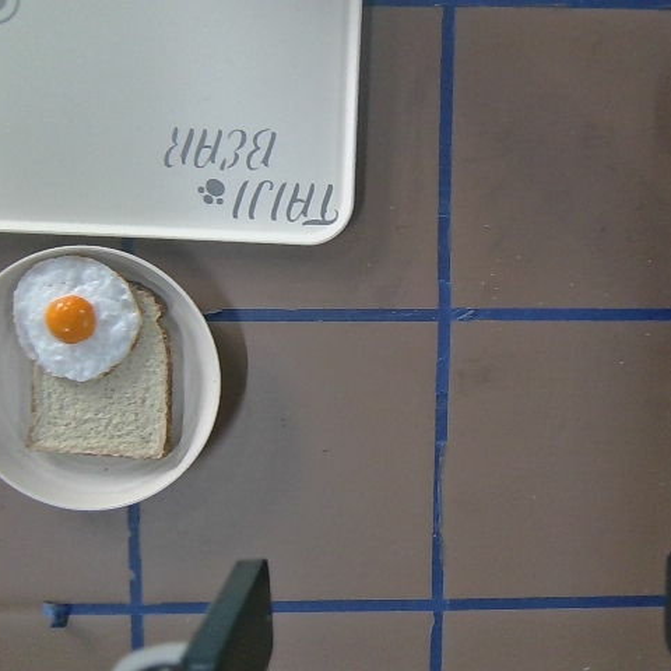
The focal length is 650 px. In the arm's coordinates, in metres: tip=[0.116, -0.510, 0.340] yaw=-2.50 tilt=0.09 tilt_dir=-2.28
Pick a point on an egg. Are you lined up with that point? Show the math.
Egg: at (74, 313)
Spot straight below the gripper: (394, 378)
Gap right in the image ≈ -0.222 m
Gap up in the image ≈ 0.055 m
Image right, in the arm's axes = (cos(yaw), sin(yaw)) = (cos(-2.50), sin(-2.50)) = (-0.801, -0.598)
Image up, in the arm's axes = (-sin(yaw), cos(yaw)) = (0.598, -0.801)
Move = gap right × image right + gap up × image up = -0.222 × (-0.801, -0.598) + 0.055 × (0.598, -0.801) = (0.211, 0.089) m
New position = tip + move = (0.116, -0.510) + (0.211, 0.089) = (0.327, -0.421) m
Length of the move = √(0.211² + 0.089²) = 0.229 m
Lined up (within 0.02 m)? 0.229 ≥ 0.02, so no
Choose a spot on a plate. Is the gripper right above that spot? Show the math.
Plate: at (63, 481)
Spot straight below the gripper: (394, 378)
Gap right in the image ≈ -0.245 m
Gap up in the image ≈ -0.069 m
Image right, in the arm's axes = (cos(yaw), sin(yaw)) = (cos(-2.50), sin(-2.50)) = (-0.801, -0.598)
Image up, in the arm's axes = (-sin(yaw), cos(yaw)) = (0.598, -0.801)
Move = gap right × image right + gap up × image up = -0.245 × (-0.801, -0.598) + (-0.069) × (0.598, -0.801) = (0.155, 0.202) m
New position = tip + move = (0.116, -0.510) + (0.155, 0.202) = (0.271, -0.308) m
Length of the move = √(0.155² + 0.202²) = 0.255 m
Lined up (within 0.02 m)? 0.255 ≥ 0.02, so no
